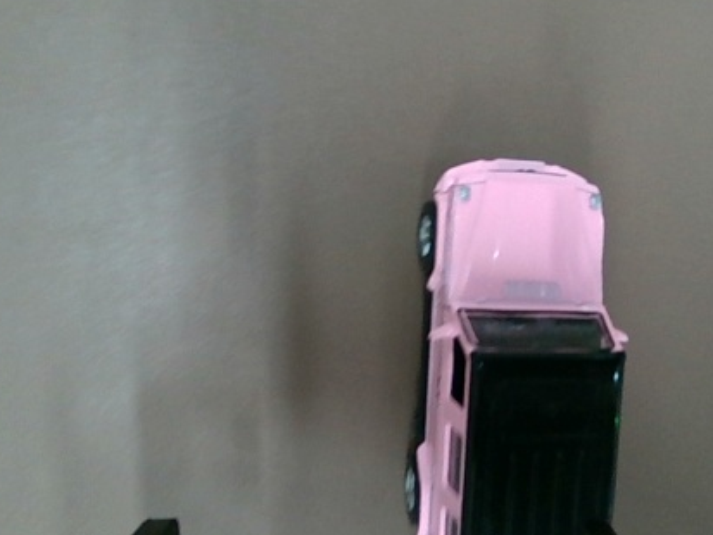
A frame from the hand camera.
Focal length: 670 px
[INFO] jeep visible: Yes.
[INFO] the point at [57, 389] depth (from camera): 20.1 centimeters.
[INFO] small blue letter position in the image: Not visible.
